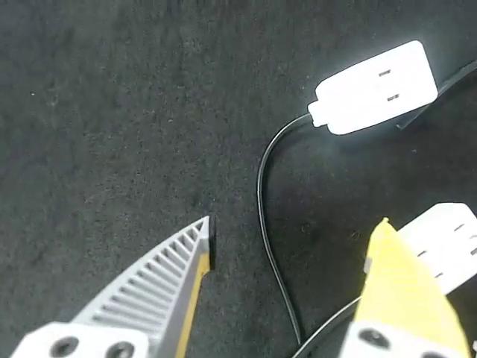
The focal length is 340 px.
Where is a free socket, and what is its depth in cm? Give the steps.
Pixel: (376, 86)
Edge pixels: (359, 63), (383, 121)
Size in pixels = √((383 - 359)² + (121 - 63)²) = 63 px
True size ≈ 2.9 cm
Distance from the camera = focal length × true size / size in pixels = 340 × 2.9 / 63 = 15.7 cm
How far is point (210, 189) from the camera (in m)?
0.17
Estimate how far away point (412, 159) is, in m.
0.17
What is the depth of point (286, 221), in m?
0.17
